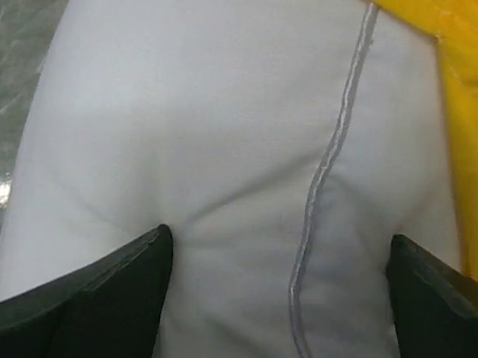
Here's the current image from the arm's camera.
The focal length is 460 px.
[INFO] lateral correction for the white fabric at column 187, row 112: left
[INFO] the white fabric at column 187, row 112 camera depth (m): 0.130
